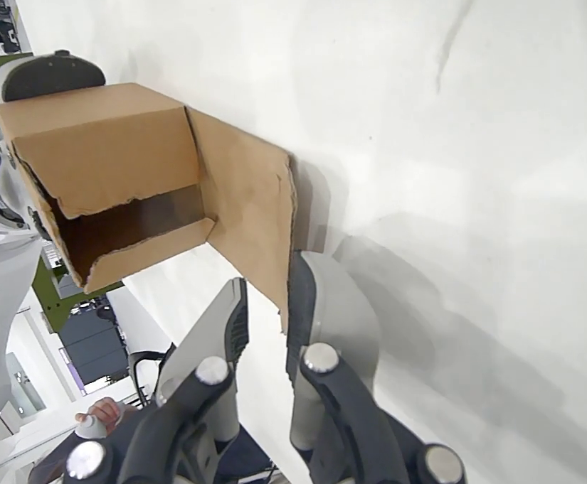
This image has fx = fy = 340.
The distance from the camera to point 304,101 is 4 inches.
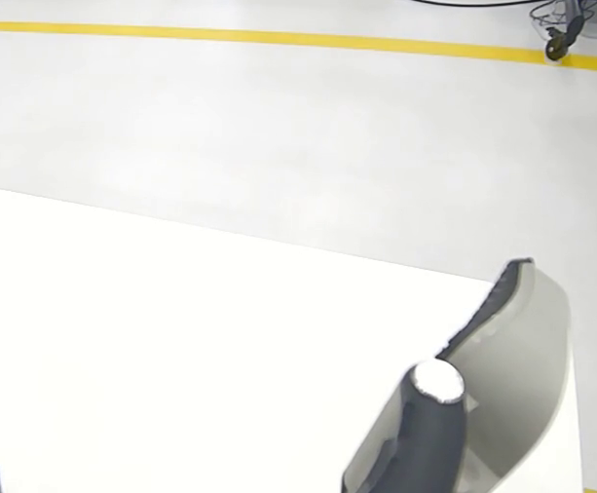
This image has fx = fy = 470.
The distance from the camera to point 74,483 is 13 inches.
